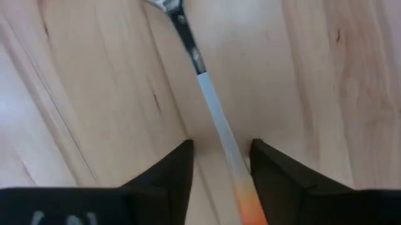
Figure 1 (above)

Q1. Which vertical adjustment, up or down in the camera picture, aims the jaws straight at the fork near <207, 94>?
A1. up

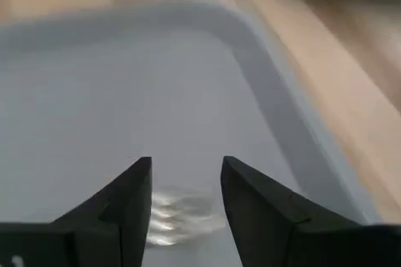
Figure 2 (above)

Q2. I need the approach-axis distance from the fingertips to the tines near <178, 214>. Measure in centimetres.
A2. 4.0 centimeters

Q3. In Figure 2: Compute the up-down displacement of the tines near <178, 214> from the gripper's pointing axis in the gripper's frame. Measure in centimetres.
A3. 5.5 centimeters down

